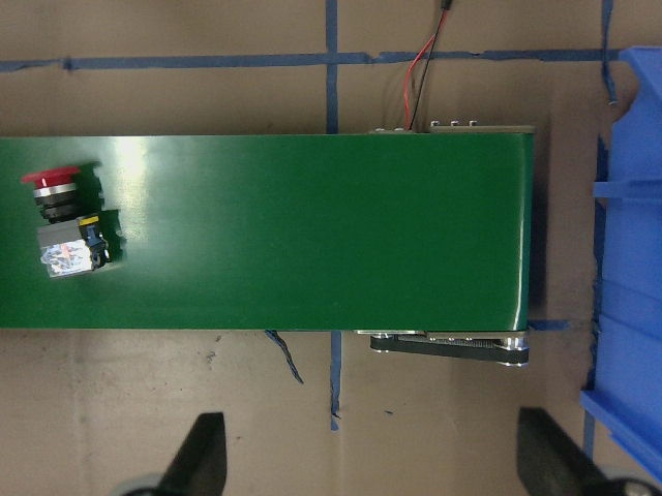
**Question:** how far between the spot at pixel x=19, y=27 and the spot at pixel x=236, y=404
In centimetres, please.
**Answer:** 39.3 cm

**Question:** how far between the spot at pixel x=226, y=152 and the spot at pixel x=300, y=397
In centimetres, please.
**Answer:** 23.8 cm

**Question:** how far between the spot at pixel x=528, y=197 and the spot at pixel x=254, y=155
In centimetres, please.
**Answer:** 20.8 cm

